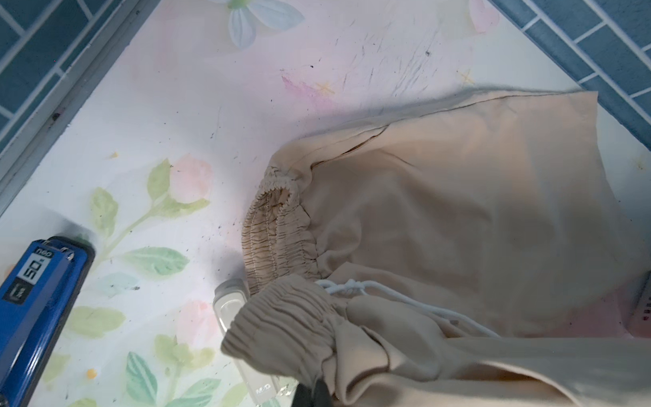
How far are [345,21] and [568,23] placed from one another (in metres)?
0.310

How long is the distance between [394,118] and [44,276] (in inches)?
13.89

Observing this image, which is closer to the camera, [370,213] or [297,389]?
[297,389]

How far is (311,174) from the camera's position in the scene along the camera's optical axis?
0.288 meters

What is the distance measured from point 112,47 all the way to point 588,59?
611mm

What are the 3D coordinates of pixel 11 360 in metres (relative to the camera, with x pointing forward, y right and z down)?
(0.176, -0.234, 0.108)

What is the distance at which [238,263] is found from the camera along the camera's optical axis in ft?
0.866

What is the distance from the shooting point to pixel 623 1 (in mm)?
373

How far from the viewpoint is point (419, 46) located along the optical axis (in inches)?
14.80

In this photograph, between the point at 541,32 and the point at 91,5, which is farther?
the point at 541,32

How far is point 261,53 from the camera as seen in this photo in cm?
31.0

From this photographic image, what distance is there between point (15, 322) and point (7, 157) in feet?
0.456

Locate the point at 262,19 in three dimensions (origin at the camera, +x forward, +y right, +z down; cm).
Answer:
(31.7, -7.1, -18.8)

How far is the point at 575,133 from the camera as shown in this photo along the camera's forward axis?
41.3cm

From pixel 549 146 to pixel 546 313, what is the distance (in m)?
0.212

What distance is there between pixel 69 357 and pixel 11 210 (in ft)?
0.426

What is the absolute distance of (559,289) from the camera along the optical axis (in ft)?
1.186

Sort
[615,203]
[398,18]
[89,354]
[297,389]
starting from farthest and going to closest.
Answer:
[615,203] → [398,18] → [89,354] → [297,389]

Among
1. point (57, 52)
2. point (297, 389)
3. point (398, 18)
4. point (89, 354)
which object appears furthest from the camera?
point (398, 18)

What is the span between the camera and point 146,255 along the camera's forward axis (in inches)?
9.52

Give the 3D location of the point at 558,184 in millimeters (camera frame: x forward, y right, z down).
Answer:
(402, 325, -22)

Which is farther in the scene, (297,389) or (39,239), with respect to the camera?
(39,239)

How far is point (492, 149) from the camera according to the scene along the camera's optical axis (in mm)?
376
